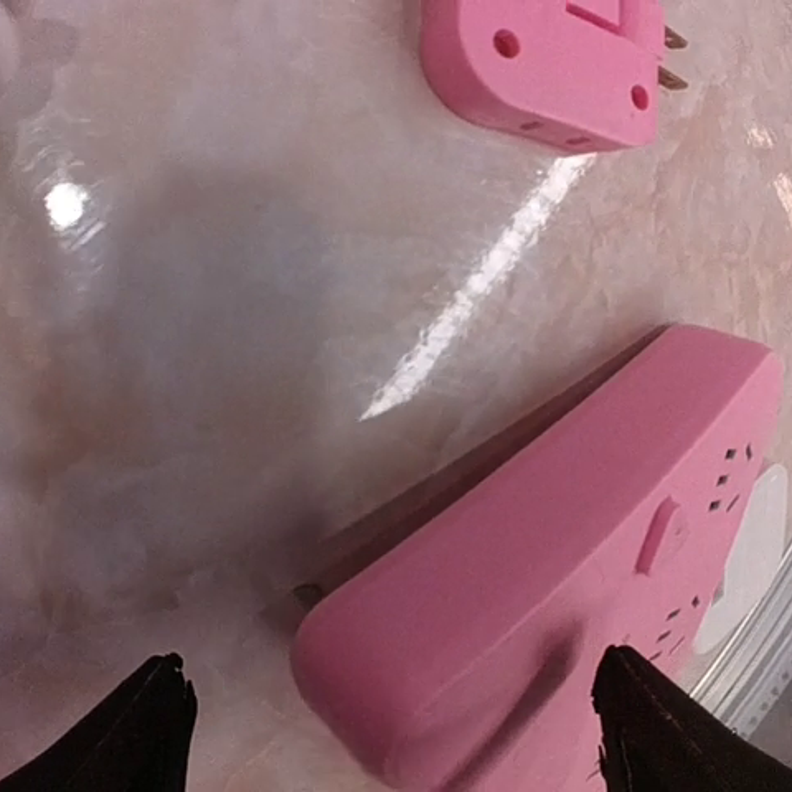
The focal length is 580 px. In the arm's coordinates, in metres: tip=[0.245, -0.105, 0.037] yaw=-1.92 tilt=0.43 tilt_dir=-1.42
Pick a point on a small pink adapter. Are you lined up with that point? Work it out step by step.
Small pink adapter: at (555, 73)
Spot straight below the gripper: (390, 685)
Offset right in the image ≈ 0.044 m
Offset up in the image ≈ 0.107 m
Image right, in the arm's axes = (cos(yaw), sin(yaw)) = (cos(-1.92), sin(-1.92)) = (-0.342, -0.940)
Image up, in the arm's axes = (-sin(yaw), cos(yaw)) = (0.940, -0.342)
Move = offset right × image right + offset up × image up = 0.044 × (-0.342, -0.940) + 0.107 × (0.940, -0.342) = (0.086, -0.078) m
New position = tip + move = (0.245, -0.105) + (0.086, -0.078) = (0.331, -0.183) m
Length of the move = √(0.086² + (-0.078)²) = 0.116 m
Lined up (within 0.02 m)? 0.116 ≥ 0.02, so no
